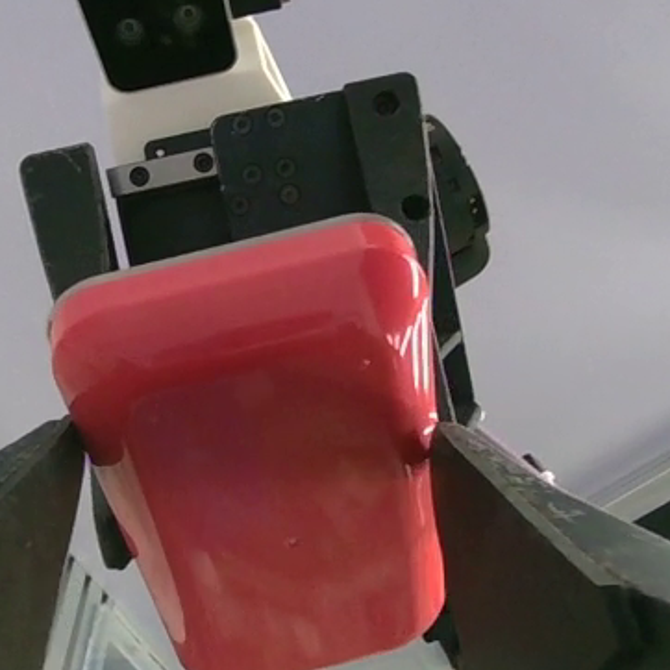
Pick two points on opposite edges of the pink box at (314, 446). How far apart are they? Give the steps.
Real size ≈ 6.4 cm
Endpoints: (110, 498), (438, 415)
Size in the image = √((438 - 110)² + (498 - 415)²) = 338 px
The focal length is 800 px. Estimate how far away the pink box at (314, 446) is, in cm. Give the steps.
Depth = focal length × real size / size in the image = 800 × 6.4 / 338 = 15.1 cm
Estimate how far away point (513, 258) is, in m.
0.79
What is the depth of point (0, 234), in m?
0.76
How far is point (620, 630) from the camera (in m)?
0.07
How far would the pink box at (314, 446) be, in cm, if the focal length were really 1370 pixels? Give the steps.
Depth = focal length × real size / size in the image = 1370 × 6.4 / 338 = 25.9 cm
